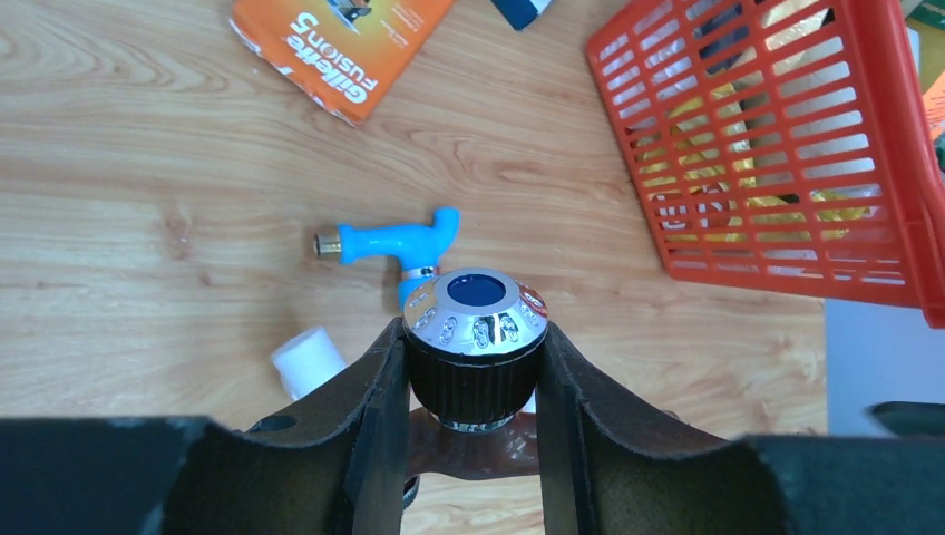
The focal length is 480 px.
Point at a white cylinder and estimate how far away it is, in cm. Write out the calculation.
Location: (307, 359)
Edge pixels: (281, 378), (333, 345)
Apparent size = √((333 - 281)² + (378 - 345)²) = 62 px
Physical size ≈ 3.3 cm
Depth = focal length × physical size / apparent size = 480 × 3.3 / 62 = 25.5 cm
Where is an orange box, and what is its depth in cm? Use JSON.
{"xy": [339, 44], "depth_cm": 32.0}
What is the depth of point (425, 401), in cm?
13.1
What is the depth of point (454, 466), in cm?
14.3
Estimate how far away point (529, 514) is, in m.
0.407
